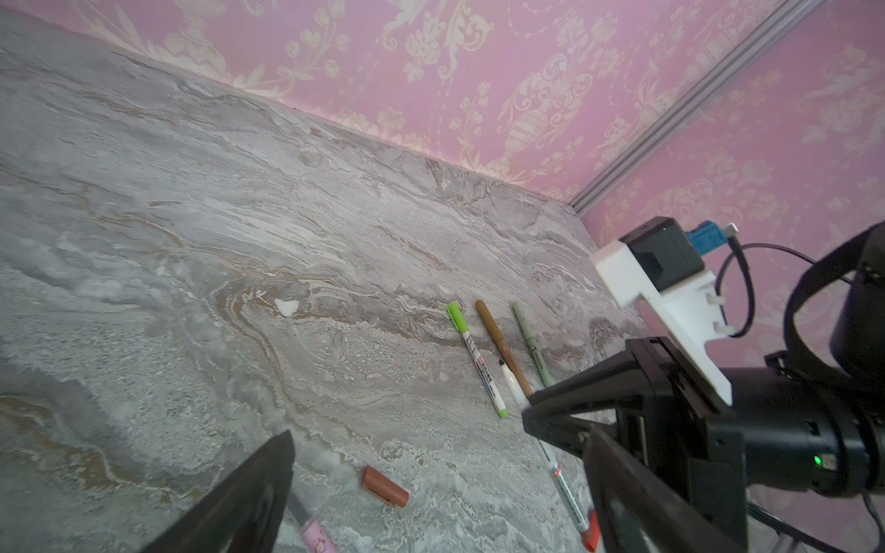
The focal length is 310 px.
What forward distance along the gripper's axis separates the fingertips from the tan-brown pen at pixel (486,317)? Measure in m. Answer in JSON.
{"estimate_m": 0.288}
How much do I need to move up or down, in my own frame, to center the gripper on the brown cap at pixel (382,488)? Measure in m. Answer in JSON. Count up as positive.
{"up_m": -0.171}
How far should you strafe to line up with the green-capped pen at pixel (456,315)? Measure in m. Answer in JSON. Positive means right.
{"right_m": 0.022}
